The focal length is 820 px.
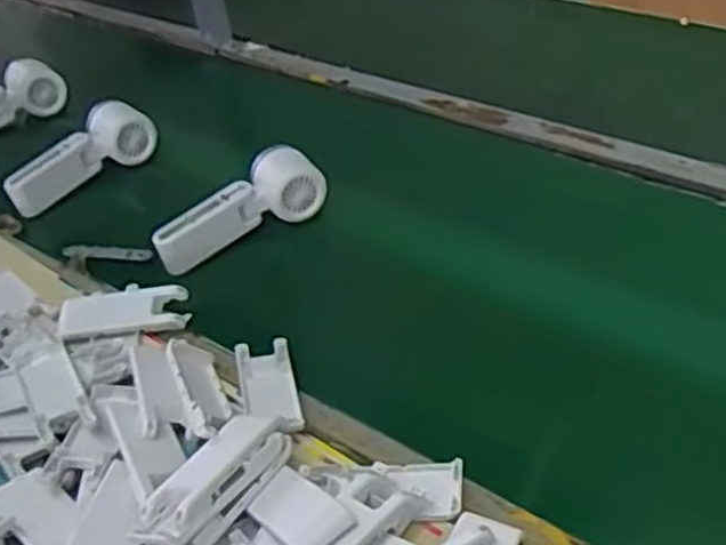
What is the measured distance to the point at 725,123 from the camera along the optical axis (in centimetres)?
84.3

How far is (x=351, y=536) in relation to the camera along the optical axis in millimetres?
445

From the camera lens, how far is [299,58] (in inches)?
43.05

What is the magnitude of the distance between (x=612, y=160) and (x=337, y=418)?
1.359ft

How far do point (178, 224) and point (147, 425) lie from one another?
0.251 meters

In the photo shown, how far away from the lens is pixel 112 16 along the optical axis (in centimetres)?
137.0

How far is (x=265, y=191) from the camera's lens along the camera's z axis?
2.606 feet

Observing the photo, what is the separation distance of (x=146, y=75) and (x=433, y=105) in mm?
776

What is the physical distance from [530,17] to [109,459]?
75.5cm

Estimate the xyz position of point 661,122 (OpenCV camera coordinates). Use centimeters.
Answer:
(31.4, -15.5, 85.7)

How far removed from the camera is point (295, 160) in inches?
31.70

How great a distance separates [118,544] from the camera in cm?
47.4

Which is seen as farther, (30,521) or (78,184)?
(78,184)

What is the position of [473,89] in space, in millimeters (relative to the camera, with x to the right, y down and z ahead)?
(130, -209, 967)

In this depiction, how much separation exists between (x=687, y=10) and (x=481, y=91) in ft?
2.778

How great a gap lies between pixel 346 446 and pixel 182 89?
3.873 feet

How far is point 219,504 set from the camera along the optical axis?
478 millimetres

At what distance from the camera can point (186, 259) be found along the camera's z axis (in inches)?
29.65

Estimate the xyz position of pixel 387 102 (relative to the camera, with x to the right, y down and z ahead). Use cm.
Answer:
(3.0, -19.2, 96.4)
